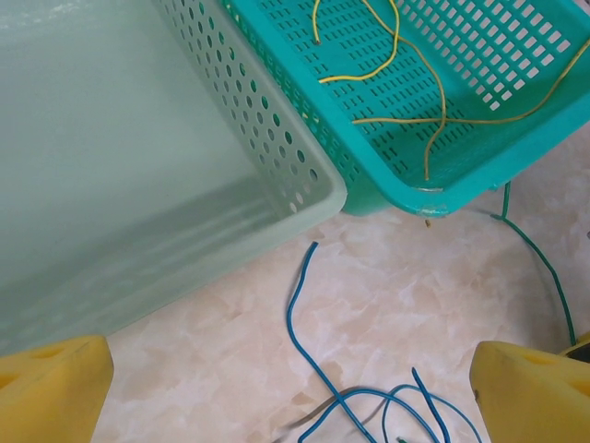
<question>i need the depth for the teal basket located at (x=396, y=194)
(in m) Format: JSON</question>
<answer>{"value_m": 0.182}</answer>
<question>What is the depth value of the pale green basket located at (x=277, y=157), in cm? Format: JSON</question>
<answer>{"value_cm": 24.7}</answer>
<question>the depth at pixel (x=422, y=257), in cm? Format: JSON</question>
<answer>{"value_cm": 29.4}</answer>
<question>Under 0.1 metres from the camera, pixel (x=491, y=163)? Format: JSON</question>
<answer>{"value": false}</answer>
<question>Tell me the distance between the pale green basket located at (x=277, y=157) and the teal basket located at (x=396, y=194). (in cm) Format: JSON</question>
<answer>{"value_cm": 9.5}</answer>
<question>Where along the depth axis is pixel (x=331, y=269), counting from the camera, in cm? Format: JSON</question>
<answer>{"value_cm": 27.4}</answer>
